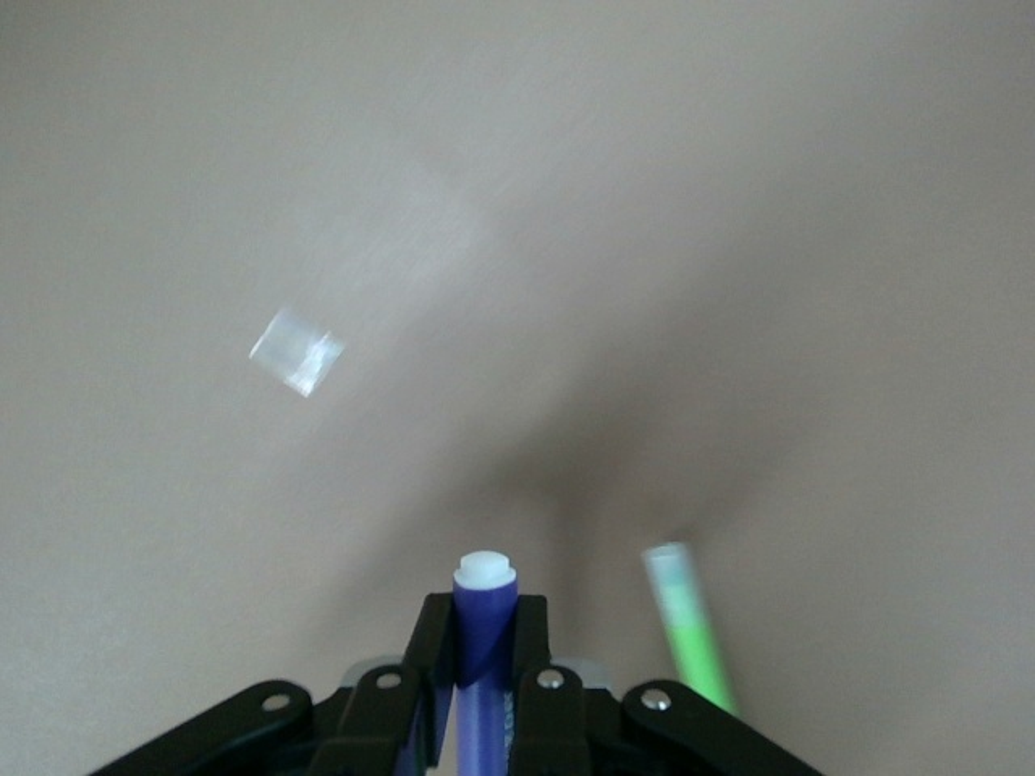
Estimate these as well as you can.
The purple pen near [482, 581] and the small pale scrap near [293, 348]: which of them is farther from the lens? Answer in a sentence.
In this photo, of the purple pen near [482, 581] and the small pale scrap near [293, 348], the more distant one is the small pale scrap.
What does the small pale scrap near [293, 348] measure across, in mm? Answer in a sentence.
The real-world width of the small pale scrap near [293, 348] is close to 27 millimetres.
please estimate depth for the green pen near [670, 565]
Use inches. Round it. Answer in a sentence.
The green pen near [670, 565] has a depth from the camera of 10 inches.
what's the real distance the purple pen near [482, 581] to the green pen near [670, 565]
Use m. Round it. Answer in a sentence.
The green pen near [670, 565] lies at a distance from the purple pen near [482, 581] of about 0.13 metres.
